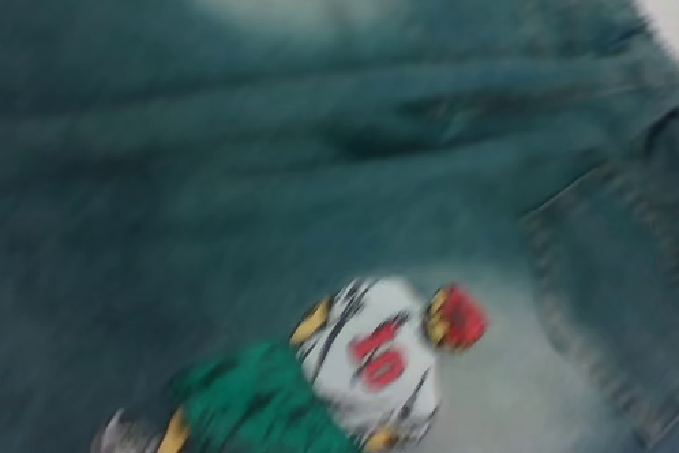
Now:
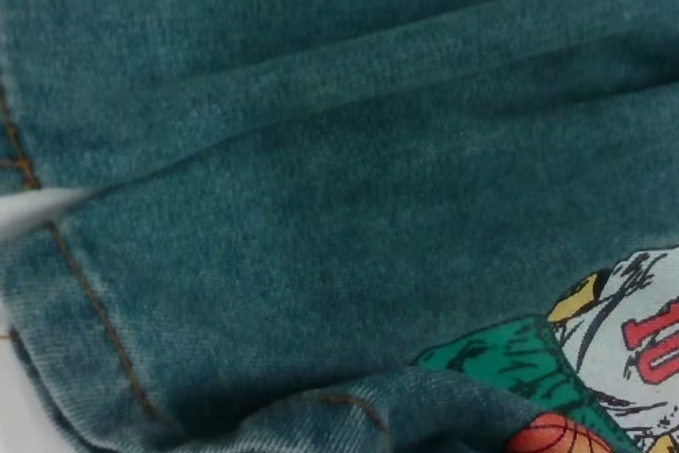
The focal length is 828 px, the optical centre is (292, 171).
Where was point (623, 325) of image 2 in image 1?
[349, 343]
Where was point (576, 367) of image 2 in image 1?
[311, 381]
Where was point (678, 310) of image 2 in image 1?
[390, 329]
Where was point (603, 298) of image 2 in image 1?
[331, 321]
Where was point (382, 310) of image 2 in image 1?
[154, 329]
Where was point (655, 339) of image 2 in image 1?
[374, 354]
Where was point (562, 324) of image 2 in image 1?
[301, 344]
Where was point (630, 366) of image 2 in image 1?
[355, 378]
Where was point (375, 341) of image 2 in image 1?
[149, 356]
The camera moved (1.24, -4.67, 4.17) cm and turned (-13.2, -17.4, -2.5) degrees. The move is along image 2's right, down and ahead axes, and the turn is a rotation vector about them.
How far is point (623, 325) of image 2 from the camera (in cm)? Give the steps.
Match in image 1: (349, 343)
Lens distortion: small
Without the rotation = (349, 343) rotated by (13.2, 17.4, 2.5) degrees = (608, 162)
Shift in y = 162 - 325 = -163 px
Pixels from centre = 162 - 171 = -9 px
Depth = (focal length * move down - pixels from centre * move ahead) / shift = (828 * (-4.67) - (-9) * 4.17) / (-163) = (-3866.76 - (-37.53)) / (-163) = -3829.23 / (-163) = 23.5 cm
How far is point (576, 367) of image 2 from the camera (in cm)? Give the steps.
Match in image 1: (311, 381)
Lens distortion: small
Without the rotation = (311, 381) rotated by (13.2, 17.4, 2.5) degrees = (563, 197)
Shift in y = 197 - 367 = -170 px
Pixels from centre = 197 - 171 = 26 px
Depth = (focal length * move down - pixels from centre * move ahead) / shift = (828 * (-4.67) - 26 * 4.17) / (-170) = (-3866.76 - 108.42) / (-170) = -3975.18 / (-170) = 23.4 cm
